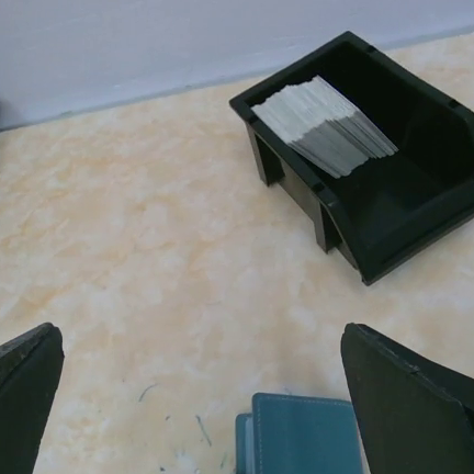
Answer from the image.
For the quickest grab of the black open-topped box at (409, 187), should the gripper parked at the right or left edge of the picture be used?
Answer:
right
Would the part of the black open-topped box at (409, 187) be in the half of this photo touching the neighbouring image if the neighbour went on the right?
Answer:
yes
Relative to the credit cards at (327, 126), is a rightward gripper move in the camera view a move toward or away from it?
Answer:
toward
